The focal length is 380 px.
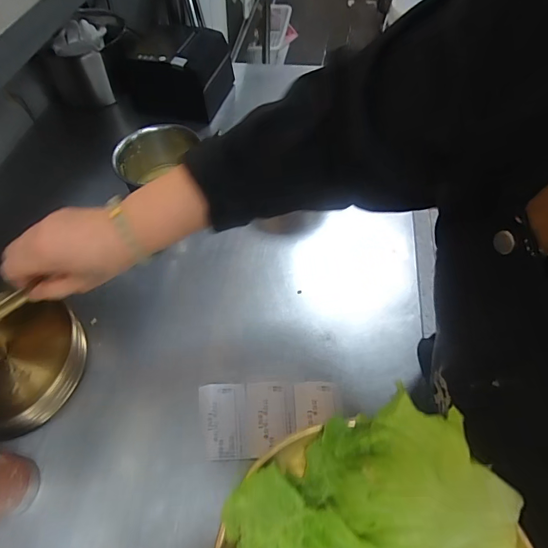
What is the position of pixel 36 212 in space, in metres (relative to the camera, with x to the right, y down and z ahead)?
(-0.447, -0.117, 0.670)

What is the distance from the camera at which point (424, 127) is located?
0.863 ft

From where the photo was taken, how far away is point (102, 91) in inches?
29.83

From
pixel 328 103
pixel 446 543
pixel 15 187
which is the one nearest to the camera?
pixel 446 543

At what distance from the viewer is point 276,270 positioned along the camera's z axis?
1.853 feet

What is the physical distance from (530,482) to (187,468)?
1.049 ft

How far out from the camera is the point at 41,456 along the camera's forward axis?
16.73 inches

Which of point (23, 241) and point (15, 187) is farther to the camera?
point (15, 187)

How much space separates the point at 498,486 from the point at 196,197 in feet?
0.88

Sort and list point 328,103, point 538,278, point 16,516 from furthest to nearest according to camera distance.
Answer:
1. point 16,516
2. point 328,103
3. point 538,278

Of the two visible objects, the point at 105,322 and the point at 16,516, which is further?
the point at 105,322

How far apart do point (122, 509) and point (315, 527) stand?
0.904 feet

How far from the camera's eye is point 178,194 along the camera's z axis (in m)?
0.32

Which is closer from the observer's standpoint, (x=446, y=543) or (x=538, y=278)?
(x=538, y=278)

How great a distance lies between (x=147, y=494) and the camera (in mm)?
413

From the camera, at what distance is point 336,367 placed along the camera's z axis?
0.49 m

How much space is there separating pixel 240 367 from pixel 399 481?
274 mm

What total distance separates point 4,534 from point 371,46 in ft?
1.84

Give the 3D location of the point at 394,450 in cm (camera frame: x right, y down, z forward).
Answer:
(6.6, 9.7, 23.2)

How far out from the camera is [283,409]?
17.83 inches

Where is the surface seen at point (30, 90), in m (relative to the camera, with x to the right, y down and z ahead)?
(-0.491, -0.371, 0.696)

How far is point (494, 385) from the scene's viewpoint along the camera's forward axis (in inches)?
8.91

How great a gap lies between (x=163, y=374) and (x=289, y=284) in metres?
0.21
